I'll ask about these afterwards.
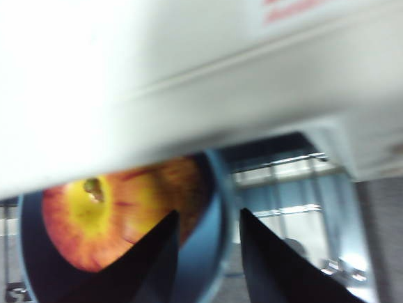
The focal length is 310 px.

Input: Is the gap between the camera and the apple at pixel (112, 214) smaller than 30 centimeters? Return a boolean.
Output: true
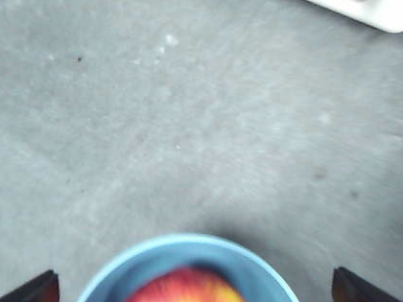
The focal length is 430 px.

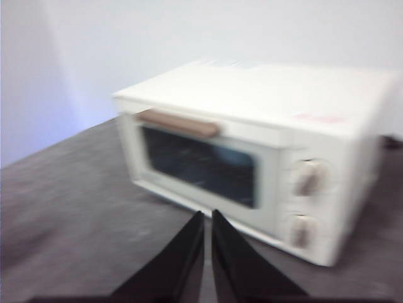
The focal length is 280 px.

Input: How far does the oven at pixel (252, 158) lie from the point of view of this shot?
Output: approx. 33.4 centimeters
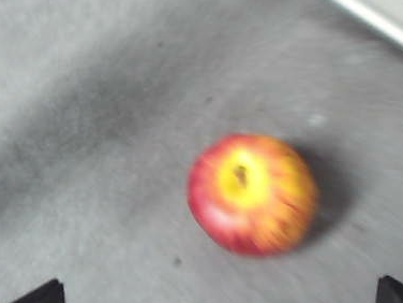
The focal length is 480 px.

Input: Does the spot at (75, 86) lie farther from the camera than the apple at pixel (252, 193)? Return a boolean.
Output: true
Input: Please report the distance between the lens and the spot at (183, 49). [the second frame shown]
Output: approx. 31.9 centimeters
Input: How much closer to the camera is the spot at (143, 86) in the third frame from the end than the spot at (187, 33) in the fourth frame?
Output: 8.5 centimeters
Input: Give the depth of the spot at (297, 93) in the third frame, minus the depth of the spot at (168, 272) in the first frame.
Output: 25.4 centimeters
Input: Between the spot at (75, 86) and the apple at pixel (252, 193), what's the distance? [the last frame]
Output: approx. 22.0 centimeters
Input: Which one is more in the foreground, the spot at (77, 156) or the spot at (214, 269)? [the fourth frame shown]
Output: the spot at (214, 269)
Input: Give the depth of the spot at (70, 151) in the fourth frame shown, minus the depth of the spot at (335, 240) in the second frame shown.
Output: 12.7 centimeters
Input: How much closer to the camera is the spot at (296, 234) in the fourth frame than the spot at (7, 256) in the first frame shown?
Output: 10.6 centimeters
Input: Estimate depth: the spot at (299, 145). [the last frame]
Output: approx. 32.4 centimeters
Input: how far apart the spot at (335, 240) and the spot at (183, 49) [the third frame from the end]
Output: approx. 16.9 centimeters
